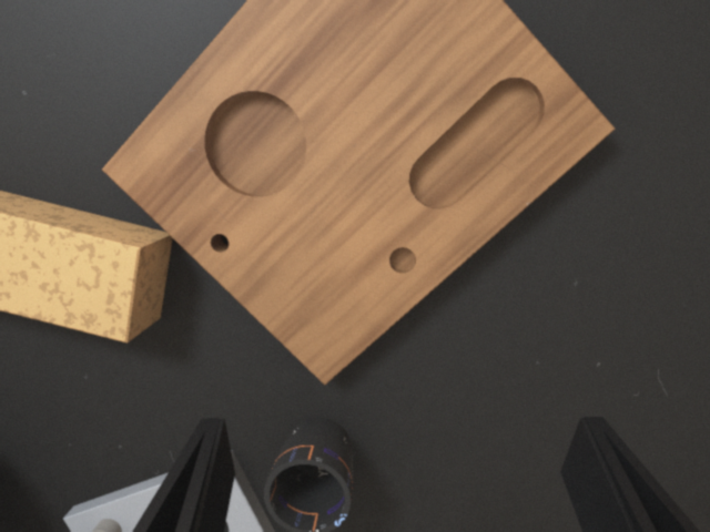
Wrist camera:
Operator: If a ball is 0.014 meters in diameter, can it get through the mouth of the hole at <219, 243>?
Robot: No
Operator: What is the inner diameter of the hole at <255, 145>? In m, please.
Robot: 0.042 meters
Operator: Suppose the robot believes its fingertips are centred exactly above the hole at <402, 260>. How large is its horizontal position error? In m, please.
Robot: 0.007 meters
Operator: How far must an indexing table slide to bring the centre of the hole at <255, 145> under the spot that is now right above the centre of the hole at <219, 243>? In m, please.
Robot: 0.044 meters
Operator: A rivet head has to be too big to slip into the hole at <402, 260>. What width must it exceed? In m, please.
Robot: 0.011 meters
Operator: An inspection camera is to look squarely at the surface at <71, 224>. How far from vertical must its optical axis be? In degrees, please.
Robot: 89 degrees
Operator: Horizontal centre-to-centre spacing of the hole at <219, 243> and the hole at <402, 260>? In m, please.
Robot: 0.077 meters
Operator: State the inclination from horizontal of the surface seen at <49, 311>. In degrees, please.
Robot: 0 degrees
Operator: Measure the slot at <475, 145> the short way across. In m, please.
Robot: 0.024 meters
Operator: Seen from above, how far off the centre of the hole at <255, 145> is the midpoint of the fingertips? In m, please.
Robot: 0.080 meters
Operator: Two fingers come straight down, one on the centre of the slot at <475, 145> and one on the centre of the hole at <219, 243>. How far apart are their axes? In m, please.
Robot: 0.112 meters
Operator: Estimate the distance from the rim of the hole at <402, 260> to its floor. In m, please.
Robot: 0.005 meters
